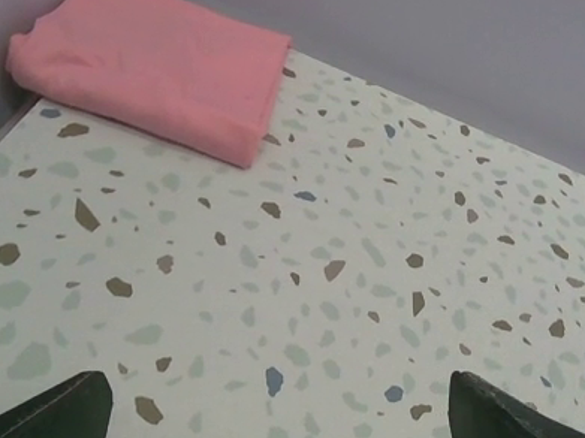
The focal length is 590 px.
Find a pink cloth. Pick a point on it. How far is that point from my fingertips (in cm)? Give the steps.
Where the fingertips would meet: pixel (276, 383), depth: about 14.8 cm
Pink cloth: pixel (127, 51), depth: about 50.3 cm
Ahead = object depth - fingertip depth = 50.3 - 14.8 = 35.5 cm
Right of the fingertips: about -14.9 cm
Down from the fingertips: about -22.9 cm
Straight-line distance = sqrt(ahead^2 + right^2 + down^2) = sqrt(35.5^2 + (-14.9)^2 + (-22.9)^2) = 44.8 cm
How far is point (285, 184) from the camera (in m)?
0.510
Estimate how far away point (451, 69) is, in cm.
65.6
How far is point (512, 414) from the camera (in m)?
0.110
